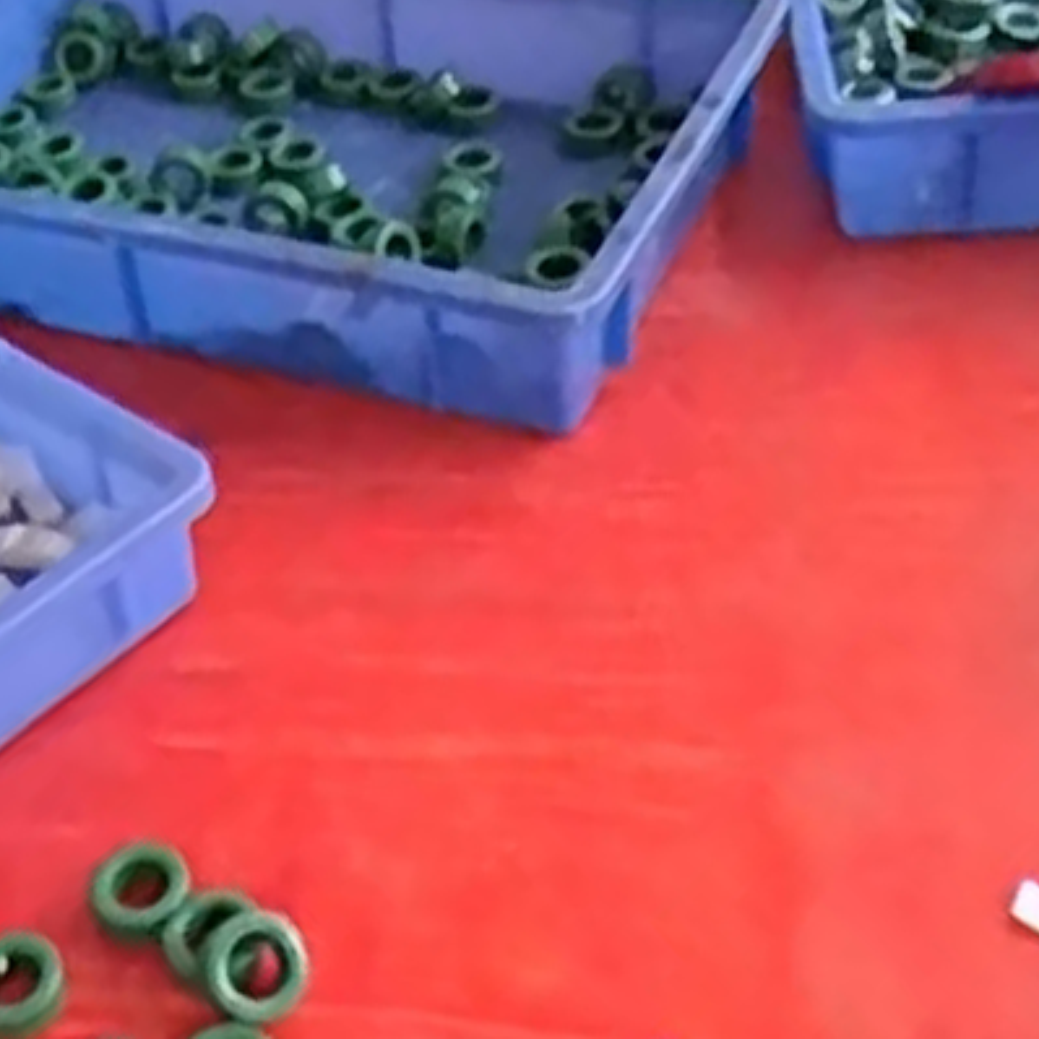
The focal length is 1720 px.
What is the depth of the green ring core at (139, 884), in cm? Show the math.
Edge pixels: (88, 890), (191, 890)
Physical size ≈ 3.2 cm
Size in the image = 191 - 88 = 103 px
Depth = focal length * physical size / size in the image = 1720 * 3.2 / 103 = 53.4 cm
